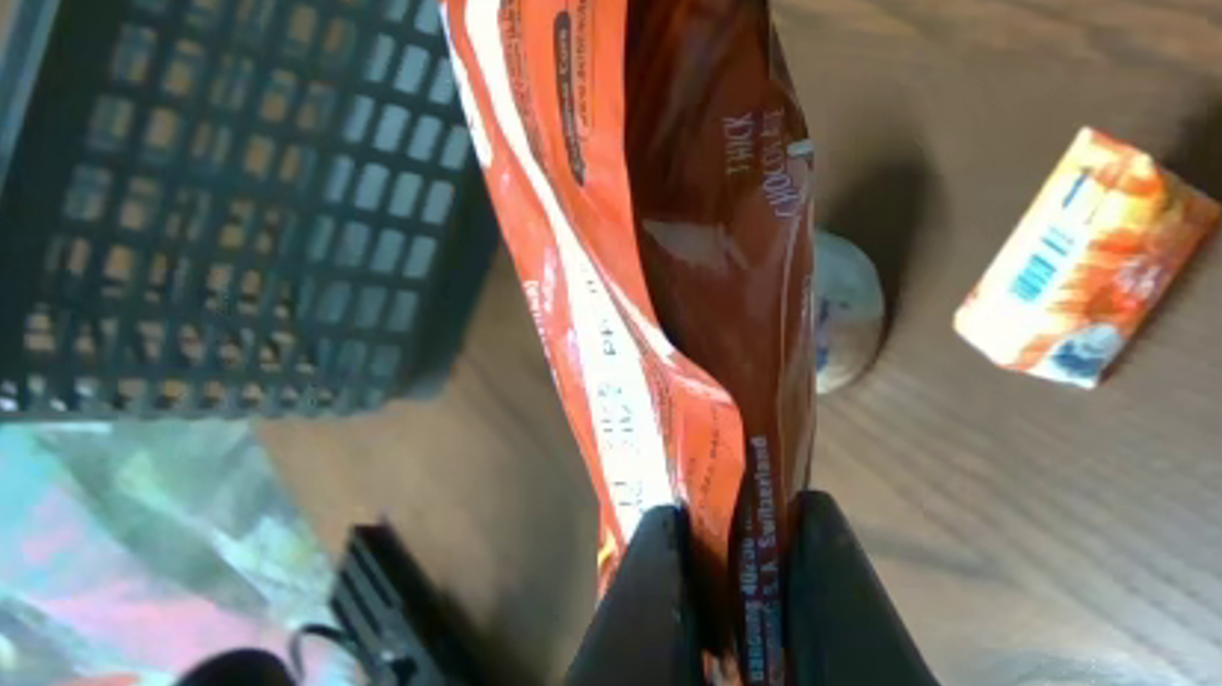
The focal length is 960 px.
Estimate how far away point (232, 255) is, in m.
0.51
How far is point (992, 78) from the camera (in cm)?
37.4
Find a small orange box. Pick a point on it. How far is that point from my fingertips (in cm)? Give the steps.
Where the fingertips would meet: at (723, 581), depth ≈ 9.5 cm
Small orange box: at (1119, 220), depth ≈ 27.2 cm
Ahead = object depth - fingertip depth = 27.2 - 9.5 = 17.7 cm
Right of the fingertips ≈ 11.2 cm
Down from the fingertips ≈ -3.7 cm
Distance = √(ahead² + right² + down²) = √(17.7² + 11.2² + (-3.7)²) = 21.3 cm
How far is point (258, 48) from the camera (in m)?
0.48
